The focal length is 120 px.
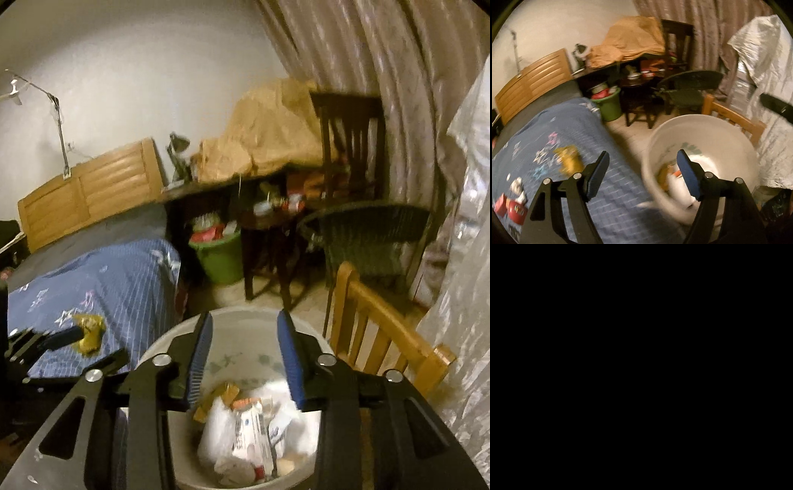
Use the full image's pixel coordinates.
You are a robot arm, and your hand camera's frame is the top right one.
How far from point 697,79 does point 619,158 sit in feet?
1.98

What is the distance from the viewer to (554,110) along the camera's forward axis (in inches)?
20.88

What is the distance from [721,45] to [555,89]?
194.4 cm

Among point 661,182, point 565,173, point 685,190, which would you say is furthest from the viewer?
point 661,182

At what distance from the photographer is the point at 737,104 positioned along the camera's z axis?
0.56 m

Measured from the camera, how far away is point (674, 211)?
0.13 metres

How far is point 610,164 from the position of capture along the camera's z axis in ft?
0.77

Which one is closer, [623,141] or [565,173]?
[565,173]

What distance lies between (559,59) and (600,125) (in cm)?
155.2

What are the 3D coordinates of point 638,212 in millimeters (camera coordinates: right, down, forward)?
(-9, 144, 147)

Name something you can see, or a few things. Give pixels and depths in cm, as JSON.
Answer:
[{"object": "white bucket", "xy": [708, 120], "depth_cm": 27.6}, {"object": "crumpled yellow wrapper", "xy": [569, 161], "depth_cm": 19.6}, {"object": "blue quilt", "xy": [548, 142], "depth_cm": 31.0}]

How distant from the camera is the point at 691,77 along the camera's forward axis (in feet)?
1.90

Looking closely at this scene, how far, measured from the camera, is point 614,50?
112.5cm

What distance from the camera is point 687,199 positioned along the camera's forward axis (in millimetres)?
237

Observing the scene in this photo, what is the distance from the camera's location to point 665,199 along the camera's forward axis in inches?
5.56

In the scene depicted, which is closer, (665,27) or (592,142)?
(592,142)

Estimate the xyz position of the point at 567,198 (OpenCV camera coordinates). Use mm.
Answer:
(-46, 44, 47)

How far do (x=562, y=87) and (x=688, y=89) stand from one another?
4.588 ft
